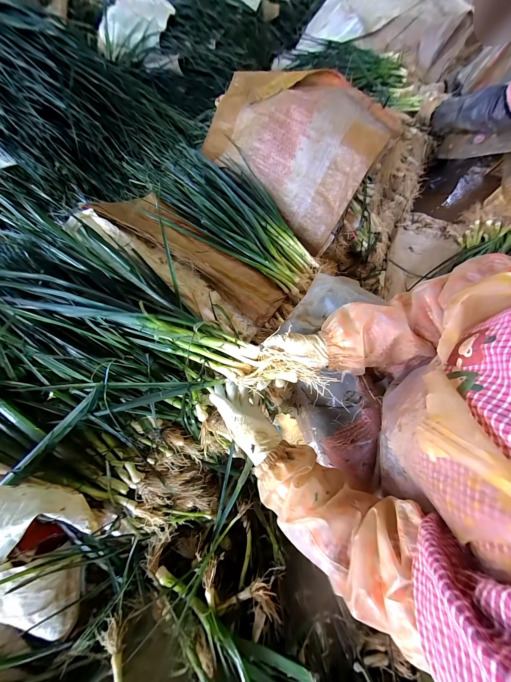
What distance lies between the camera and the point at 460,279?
274 mm

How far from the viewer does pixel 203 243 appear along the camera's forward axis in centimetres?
61.4

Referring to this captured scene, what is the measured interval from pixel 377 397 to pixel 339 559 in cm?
24.1

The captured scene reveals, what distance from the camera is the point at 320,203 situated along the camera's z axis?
0.729 metres

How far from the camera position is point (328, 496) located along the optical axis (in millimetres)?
280

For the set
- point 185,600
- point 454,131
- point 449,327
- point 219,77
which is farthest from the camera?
point 219,77

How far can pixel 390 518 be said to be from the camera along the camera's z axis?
25.2 centimetres

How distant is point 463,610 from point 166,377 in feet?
1.415

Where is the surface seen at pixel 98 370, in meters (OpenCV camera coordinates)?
(-0.284, 0.052, 0.400)

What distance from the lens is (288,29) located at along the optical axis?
1.390m

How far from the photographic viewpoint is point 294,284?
663 mm

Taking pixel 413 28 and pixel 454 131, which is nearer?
pixel 454 131

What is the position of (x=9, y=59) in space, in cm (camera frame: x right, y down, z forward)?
(-73.4, -84.0, 66.2)

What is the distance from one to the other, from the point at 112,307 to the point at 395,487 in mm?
516

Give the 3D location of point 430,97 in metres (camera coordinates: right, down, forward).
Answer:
(0.748, -1.041, 0.950)

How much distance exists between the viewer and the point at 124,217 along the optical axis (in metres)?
0.591

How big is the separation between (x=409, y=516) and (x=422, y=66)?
81.35 inches

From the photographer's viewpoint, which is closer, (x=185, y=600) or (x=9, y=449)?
(x=9, y=449)

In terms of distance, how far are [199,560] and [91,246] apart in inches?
27.28

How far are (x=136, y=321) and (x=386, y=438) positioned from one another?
1.360 ft

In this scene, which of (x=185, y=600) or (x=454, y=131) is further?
(x=454, y=131)

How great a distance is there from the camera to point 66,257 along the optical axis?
456 millimetres

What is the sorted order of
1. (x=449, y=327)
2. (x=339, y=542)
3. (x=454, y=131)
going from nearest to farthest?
(x=449, y=327) → (x=339, y=542) → (x=454, y=131)
